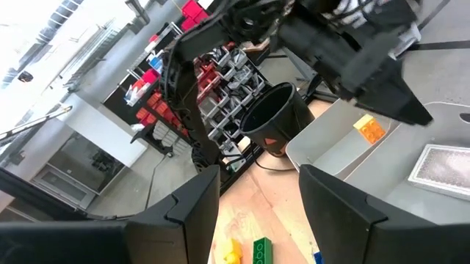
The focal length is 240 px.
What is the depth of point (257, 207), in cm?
58.2
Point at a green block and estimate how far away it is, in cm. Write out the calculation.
Pixel: (261, 245)
Edges: (253, 250), (272, 250)
Size in pixels = 272 − 253 = 19 px
Real size ≈ 3.6 cm
Distance = focal length × real size ÷ size in pixels = 240 × 3.6 ÷ 19 = 45.5 cm
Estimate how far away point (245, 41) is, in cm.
32.9
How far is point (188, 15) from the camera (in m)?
2.111
